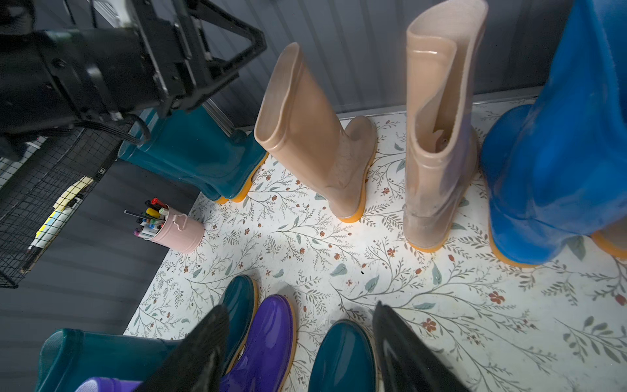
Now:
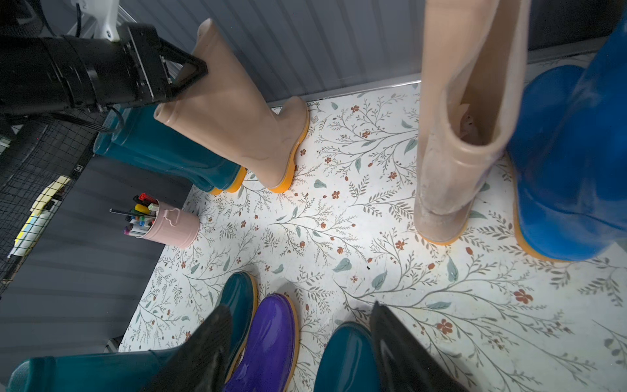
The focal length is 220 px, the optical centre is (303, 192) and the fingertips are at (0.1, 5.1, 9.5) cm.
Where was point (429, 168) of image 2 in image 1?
[410, 178]
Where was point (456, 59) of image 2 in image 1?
[426, 93]
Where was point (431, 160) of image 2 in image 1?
[411, 171]
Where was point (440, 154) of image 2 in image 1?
[415, 164]
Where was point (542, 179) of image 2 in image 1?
[505, 194]
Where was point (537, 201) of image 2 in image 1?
[503, 213]
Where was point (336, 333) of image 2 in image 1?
[332, 330]
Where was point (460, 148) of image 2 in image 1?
[423, 155]
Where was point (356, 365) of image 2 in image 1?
[349, 362]
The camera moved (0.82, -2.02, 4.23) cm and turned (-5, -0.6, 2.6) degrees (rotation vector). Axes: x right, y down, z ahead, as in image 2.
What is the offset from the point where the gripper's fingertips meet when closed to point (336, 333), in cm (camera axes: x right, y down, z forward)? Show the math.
Match in image 1: (332, 330)
Lens distortion: small
Without the rotation = (332, 330) rotated by (5, 0.6, -2.6) degrees = (338, 303)
Parallax in y = 303 − 333 = -30 px
Pixels from centre = 303 − 192 = 111 px
Depth = (focal length × move down − pixels from centre × move ahead) / parallax = (220 × (-2.02) − 111 × 4.23) / (-30) = (-444.4 − 469.53) / (-30) = -913.93 / (-30) = 30.5 cm
Right of the camera ≈ 4.6 cm
Down from the camera ≈ 18.3 cm
From the fingertips = (right, down, depth) − fingertips = (4.6, 18.3, 30.5) − (0.1, 5.1, 9.5) = (4.5, 13.2, 21.0) cm
Between the fingers? no
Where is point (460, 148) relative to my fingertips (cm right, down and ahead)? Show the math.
Match in image 1: (423, 155)
Lens distortion: small
Without the rotation = (423, 155) rotated by (5, 0.6, -2.6) degrees = (426, 129)
Parallax in x = 426 − 460 = -34 px
Pixels from centre = 426 − 303 = 123 px
Depth = (focal length × move right − pixels from centre × move ahead) / parallax = (220 × 0.82 − 123 × 4.23) / (-34) = (180.4 − 520.29) / (-34) = -339.89 / (-34) = 10.0 cm
Right of the camera = (x − centre x) × depth / focal length = (460 − 303) × 10.0 / 220 = 7.1 cm
Down from the camera = (y − centre y) × depth / focal length = (148 − 192) × 10.0 / 220 = -2.0 cm
From the fingertips = (right, down, depth) − fingertips = (7.1, -2.0, 10.0) − (0.1, 5.1, 9.5) = (7.0, -7.1, 0.5) cm
Between the fingers? no
